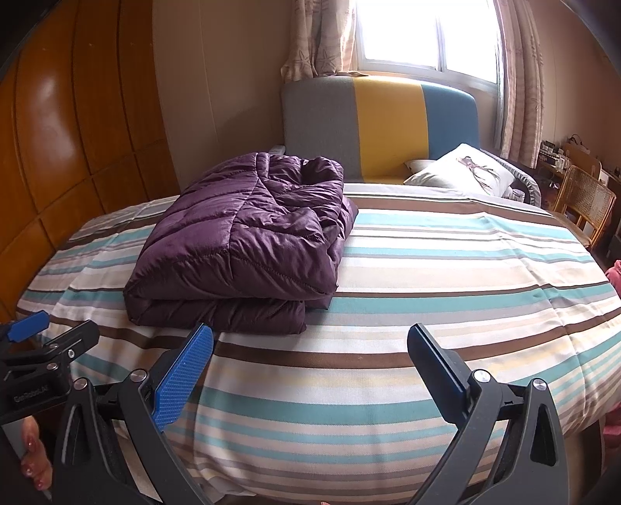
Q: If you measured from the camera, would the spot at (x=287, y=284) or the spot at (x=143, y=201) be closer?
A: spot at (x=287, y=284)
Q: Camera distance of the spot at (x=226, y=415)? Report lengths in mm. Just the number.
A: 152
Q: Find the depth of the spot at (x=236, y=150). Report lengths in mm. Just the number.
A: 1368
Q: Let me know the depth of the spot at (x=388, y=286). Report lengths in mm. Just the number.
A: 264
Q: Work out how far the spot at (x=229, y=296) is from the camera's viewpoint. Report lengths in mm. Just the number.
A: 194
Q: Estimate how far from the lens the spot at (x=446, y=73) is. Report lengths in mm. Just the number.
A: 957
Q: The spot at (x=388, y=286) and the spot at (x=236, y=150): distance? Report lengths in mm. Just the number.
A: 1433
